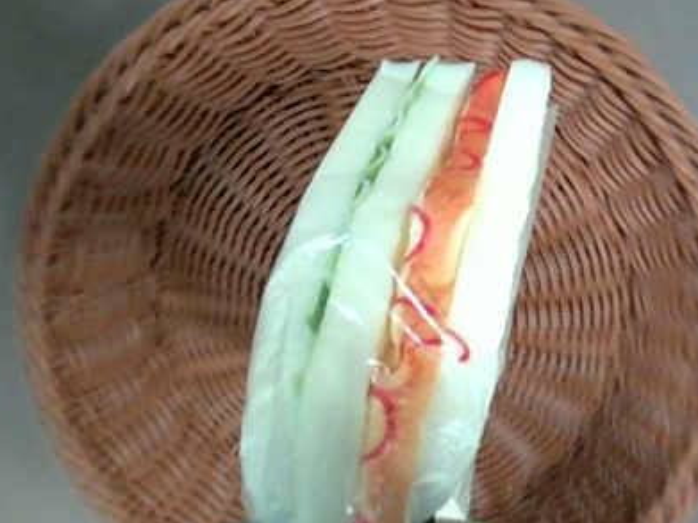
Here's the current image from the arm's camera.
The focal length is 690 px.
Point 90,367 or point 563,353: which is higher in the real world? Point 90,367
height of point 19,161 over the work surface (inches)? 0.0 inches
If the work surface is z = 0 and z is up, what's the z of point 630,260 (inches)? 0.7 inches
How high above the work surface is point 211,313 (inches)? 0.6 inches
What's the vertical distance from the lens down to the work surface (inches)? 12.5 inches
